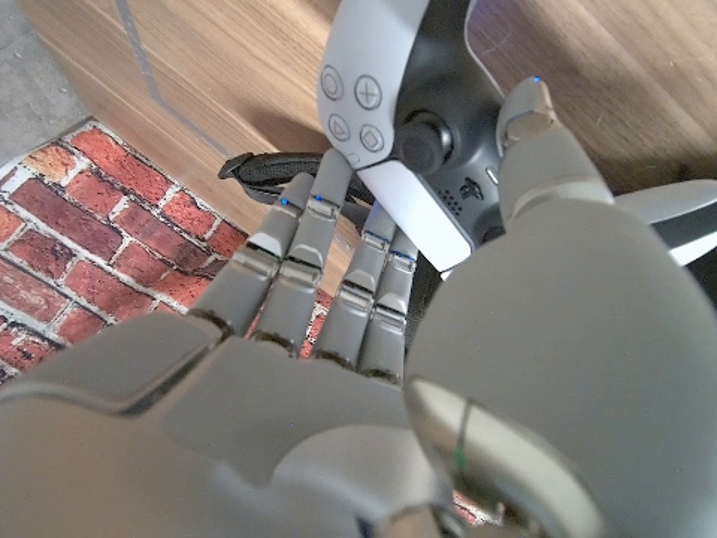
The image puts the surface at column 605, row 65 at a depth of sixteen centimetres.
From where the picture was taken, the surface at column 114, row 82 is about fifty centimetres away.
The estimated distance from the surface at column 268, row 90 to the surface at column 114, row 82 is thirty-four centimetres.
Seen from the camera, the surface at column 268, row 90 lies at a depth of thirty-two centimetres.
